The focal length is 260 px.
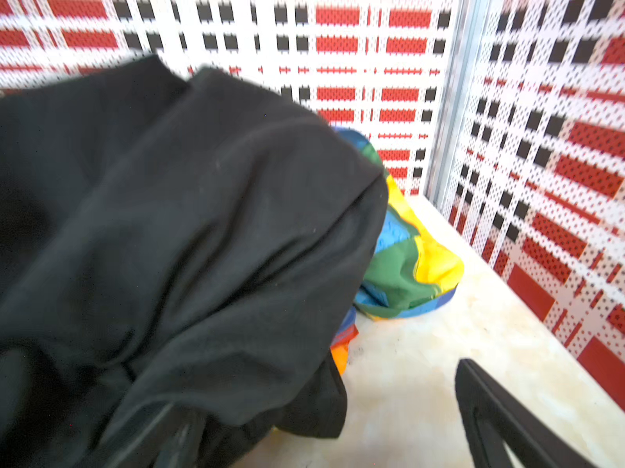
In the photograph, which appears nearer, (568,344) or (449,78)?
(568,344)

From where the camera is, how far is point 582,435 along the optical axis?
0.175m

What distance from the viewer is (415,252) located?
0.669 feet

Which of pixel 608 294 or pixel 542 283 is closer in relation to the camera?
pixel 608 294

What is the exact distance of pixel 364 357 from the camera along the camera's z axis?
0.234 metres

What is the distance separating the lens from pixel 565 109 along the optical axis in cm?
26.0

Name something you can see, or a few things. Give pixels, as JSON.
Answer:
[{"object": "black garment", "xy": [179, 222]}]

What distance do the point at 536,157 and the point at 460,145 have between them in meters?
0.167

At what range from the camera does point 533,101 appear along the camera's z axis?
298 mm

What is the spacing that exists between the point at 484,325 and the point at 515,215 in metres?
0.174

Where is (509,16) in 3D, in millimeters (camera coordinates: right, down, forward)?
(266, -276, 325)

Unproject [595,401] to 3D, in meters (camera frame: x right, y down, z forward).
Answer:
(0.226, 0.126, 0.191)

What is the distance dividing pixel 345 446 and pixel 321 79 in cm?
46.3

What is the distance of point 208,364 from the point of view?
0.080m

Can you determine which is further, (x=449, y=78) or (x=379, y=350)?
(x=449, y=78)

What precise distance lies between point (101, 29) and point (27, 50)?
0.108m

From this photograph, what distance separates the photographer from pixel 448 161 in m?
0.476

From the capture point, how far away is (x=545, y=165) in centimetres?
28.9
